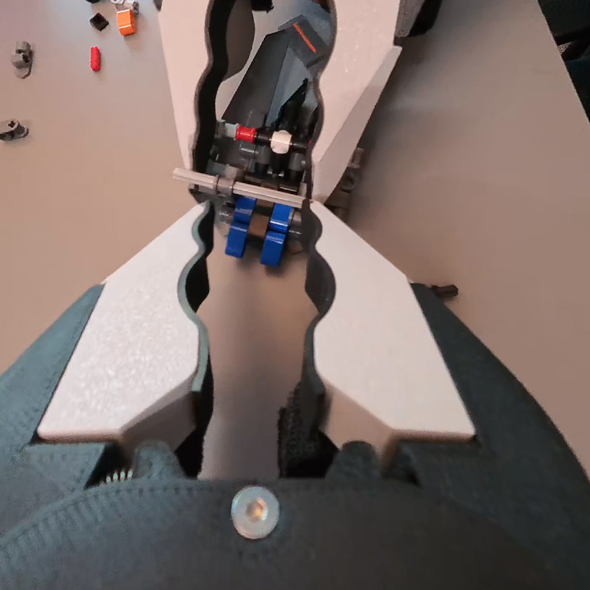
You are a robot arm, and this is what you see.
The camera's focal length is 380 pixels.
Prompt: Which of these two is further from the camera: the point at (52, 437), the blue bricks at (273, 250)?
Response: Farther: the blue bricks at (273, 250)

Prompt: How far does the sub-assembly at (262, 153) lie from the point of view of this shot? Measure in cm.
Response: About 15.3 centimetres.

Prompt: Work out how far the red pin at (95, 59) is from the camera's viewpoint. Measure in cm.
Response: It's roughly 19.6 centimetres from the lens.

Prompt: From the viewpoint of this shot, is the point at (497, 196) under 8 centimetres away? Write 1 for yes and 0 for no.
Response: 0

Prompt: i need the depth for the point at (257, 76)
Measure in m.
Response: Looks like 0.181 metres.

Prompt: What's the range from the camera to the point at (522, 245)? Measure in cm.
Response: Maybe 17.6 centimetres.

